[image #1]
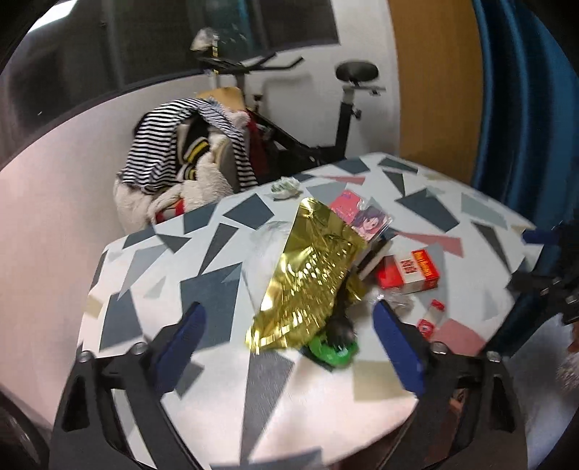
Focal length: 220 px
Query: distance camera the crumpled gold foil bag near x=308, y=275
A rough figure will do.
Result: 7 inches
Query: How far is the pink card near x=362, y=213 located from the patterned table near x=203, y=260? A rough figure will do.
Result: 11 inches
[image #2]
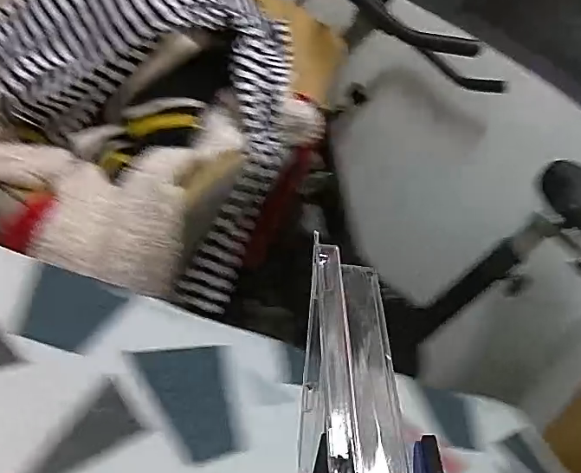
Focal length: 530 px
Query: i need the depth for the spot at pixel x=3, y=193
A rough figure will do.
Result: 26 inches
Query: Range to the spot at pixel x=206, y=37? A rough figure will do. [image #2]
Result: 29 inches
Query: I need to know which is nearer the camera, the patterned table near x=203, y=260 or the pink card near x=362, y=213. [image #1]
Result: The pink card
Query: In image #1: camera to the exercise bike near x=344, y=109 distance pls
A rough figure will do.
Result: 35 inches
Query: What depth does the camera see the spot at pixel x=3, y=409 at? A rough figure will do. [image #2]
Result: 13 inches
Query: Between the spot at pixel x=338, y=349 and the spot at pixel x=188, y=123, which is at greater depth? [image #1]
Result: The spot at pixel x=188, y=123
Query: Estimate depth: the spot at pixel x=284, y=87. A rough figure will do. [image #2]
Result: 33 inches
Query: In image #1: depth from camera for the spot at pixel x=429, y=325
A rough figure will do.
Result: 8 inches
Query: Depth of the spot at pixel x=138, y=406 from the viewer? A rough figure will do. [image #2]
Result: 15 inches
